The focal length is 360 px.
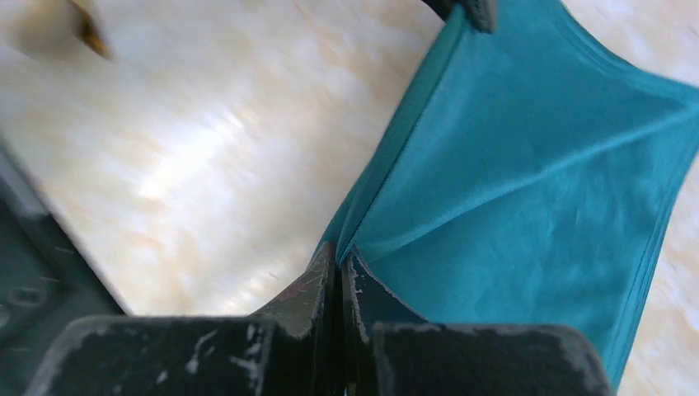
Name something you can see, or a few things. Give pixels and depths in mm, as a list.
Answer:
- cloth (528, 181): 219 mm

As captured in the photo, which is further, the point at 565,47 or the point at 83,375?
the point at 565,47

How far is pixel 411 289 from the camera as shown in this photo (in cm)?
21.0

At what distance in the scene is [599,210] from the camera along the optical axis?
0.222 m

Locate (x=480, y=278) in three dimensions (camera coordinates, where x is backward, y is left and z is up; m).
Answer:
(-0.214, -0.079, -0.047)

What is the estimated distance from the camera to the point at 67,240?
203 millimetres

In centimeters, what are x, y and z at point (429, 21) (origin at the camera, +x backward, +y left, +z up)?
(-22.9, -5.1, 11.5)

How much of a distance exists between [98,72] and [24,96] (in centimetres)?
4.5

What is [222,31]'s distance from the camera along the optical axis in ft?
0.724

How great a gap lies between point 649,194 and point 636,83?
0.240 ft

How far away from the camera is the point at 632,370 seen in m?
0.215

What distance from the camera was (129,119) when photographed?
21.2cm

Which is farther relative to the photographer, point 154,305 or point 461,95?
point 461,95

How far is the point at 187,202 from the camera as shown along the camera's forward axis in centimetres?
21.0

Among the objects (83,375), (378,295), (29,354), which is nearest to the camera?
(83,375)

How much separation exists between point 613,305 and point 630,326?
0.63 inches

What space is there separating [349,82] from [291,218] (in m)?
0.091

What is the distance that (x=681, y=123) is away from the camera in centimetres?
22.9
